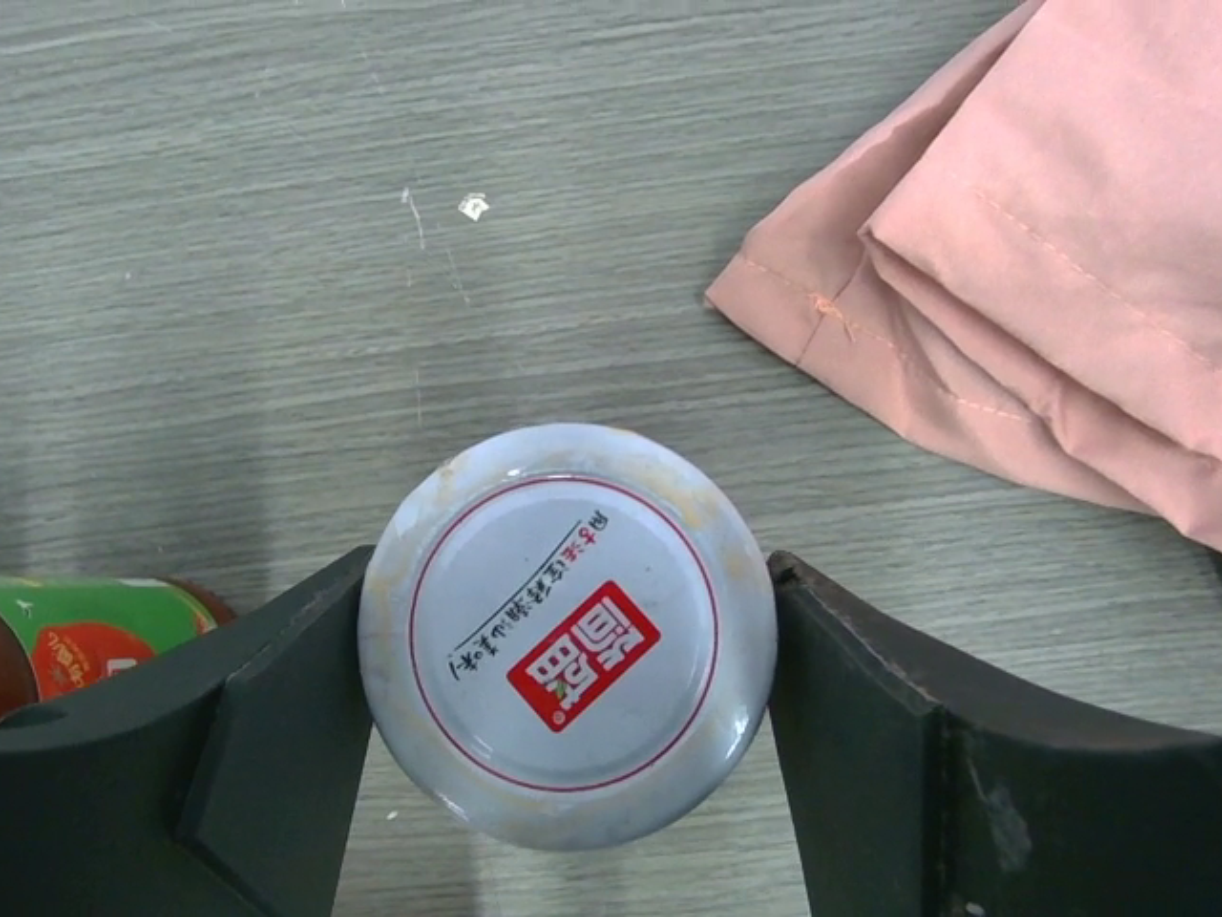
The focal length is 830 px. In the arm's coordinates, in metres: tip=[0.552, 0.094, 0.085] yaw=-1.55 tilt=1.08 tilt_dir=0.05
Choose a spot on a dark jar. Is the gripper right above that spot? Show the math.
Dark jar: at (568, 660)
Where the gripper would land: (567, 568)
Error right in the picture ~ 0.003 m
Error up in the picture ~ -0.015 m
Picture right, in the arm's axes = (cos(yaw), sin(yaw)) = (cos(-1.55), sin(-1.55)) = (0.021, -1.000)
Picture up, in the arm's axes = (-sin(yaw), cos(yaw)) = (1.000, 0.021)
Move = error right * picture right + error up * picture up = 0.003 * (0.021, -1.000) + (-0.015) * (1.000, 0.021) = (-0.015, -0.003) m
Target = tip + move = (0.552, 0.094) + (-0.015, -0.003) = (0.537, 0.091) m
Distance to move = sqrt((-0.015)**2 + (-0.003)**2) = 0.015 m
Lined up (within 0.02 m)? 0.015 < 0.02, so yes
